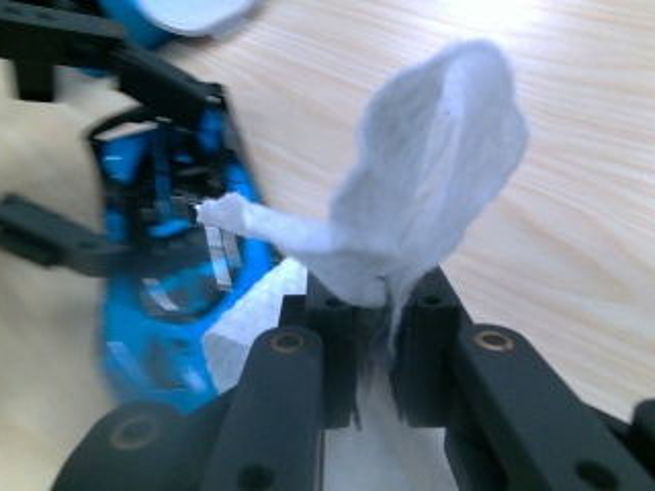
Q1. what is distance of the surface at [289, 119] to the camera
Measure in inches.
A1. 9.2 inches

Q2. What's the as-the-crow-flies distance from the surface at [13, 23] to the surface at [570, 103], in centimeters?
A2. 23.0 centimeters

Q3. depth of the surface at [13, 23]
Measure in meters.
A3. 0.154 meters

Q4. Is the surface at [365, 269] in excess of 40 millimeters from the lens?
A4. Yep

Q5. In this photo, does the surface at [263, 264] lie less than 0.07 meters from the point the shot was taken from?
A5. Nope

